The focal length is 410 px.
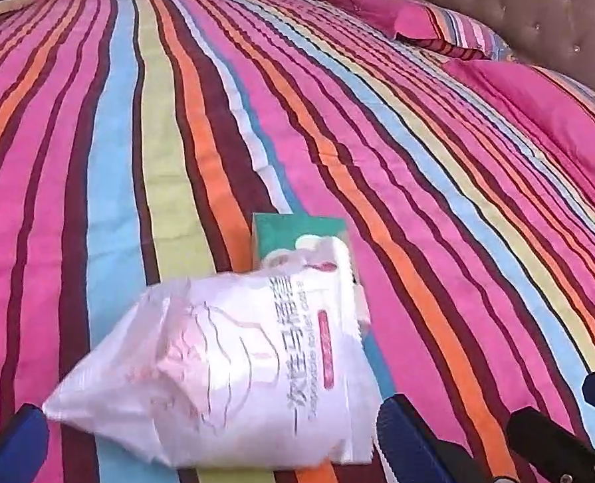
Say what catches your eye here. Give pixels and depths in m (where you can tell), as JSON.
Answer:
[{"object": "small green-and-white carton", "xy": [298, 237]}, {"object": "white plastic packet", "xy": [232, 370], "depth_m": 0.122}]

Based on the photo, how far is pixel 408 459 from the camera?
91 mm

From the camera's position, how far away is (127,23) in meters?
0.548

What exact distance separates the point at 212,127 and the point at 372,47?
0.534m

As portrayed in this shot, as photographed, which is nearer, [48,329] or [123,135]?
[48,329]

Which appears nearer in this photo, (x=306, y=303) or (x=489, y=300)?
(x=306, y=303)

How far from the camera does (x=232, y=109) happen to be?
13.81 inches

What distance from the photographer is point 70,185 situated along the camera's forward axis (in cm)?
23.2

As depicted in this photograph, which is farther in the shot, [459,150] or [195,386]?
[459,150]

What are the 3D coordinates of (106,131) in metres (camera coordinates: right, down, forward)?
(-0.142, -0.089, 0.284)

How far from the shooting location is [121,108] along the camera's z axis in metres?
0.315

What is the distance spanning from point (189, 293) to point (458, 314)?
0.559 ft

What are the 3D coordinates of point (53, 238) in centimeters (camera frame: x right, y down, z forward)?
(-13.3, -0.5, 19.8)

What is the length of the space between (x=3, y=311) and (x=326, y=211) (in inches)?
7.93

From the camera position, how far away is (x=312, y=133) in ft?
1.153

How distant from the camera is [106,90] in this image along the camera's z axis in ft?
1.113

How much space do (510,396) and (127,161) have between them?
0.936 ft

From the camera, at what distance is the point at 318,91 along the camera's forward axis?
43.7 cm
